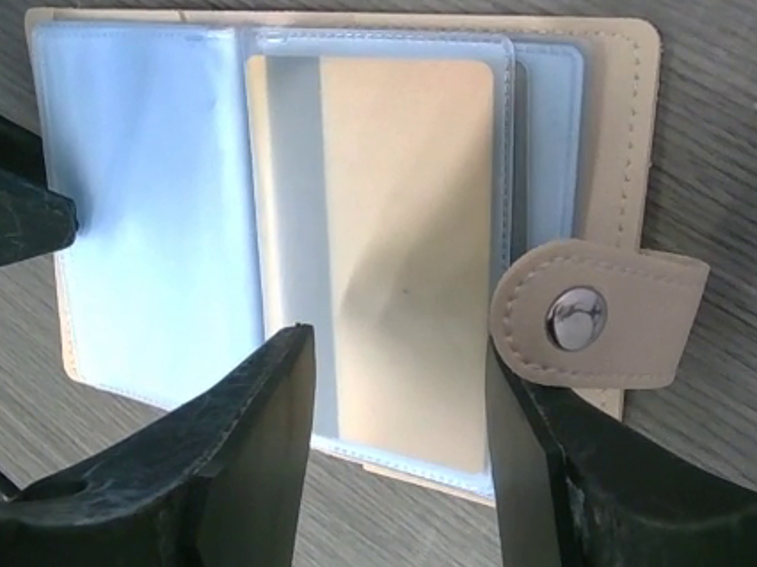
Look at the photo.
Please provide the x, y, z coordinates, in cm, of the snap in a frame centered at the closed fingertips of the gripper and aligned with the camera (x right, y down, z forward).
(3.1, -0.8, -2.2)
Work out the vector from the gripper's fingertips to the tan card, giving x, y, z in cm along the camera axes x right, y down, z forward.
(0.1, -3.1, 0.5)
